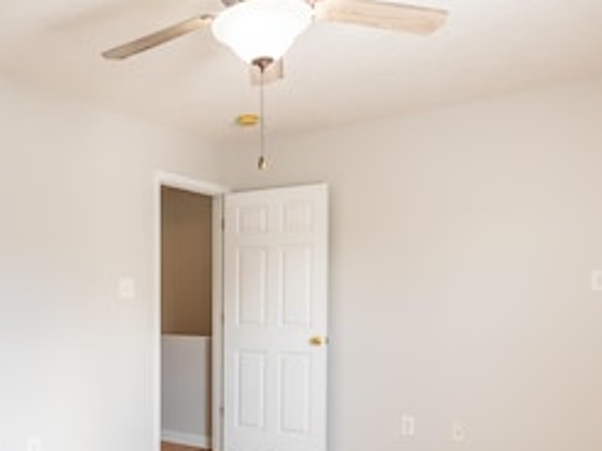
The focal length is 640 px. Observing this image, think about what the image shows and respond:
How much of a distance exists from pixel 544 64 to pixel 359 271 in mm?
1602

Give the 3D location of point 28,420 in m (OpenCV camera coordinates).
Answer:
(-1.52, 1.09, 3.27)

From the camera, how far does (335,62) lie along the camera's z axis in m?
3.67

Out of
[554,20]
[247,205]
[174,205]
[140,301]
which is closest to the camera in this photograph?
[554,20]

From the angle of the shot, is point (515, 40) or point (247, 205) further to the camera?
point (247, 205)

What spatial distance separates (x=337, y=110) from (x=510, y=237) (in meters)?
1.32

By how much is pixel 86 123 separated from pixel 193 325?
9.62 feet

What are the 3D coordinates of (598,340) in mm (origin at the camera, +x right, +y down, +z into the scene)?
(1594, 690, 4172)

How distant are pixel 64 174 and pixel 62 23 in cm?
108

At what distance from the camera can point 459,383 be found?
174 inches

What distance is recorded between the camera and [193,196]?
6.48 m

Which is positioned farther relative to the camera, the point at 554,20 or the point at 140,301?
the point at 140,301

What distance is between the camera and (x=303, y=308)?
4782 millimetres

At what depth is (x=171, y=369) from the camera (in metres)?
5.49

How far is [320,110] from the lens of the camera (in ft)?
14.9

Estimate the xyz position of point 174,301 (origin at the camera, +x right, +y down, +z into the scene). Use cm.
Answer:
(-130, 76, 641)

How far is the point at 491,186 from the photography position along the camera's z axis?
4.50 m

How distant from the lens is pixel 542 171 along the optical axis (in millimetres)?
4399

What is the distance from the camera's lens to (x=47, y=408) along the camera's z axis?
3400 millimetres

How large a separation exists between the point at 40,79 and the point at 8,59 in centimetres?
31

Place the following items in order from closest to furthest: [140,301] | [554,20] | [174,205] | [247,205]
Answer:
[554,20] → [140,301] → [247,205] → [174,205]

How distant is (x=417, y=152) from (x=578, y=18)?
1.41m

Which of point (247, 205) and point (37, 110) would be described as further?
point (247, 205)
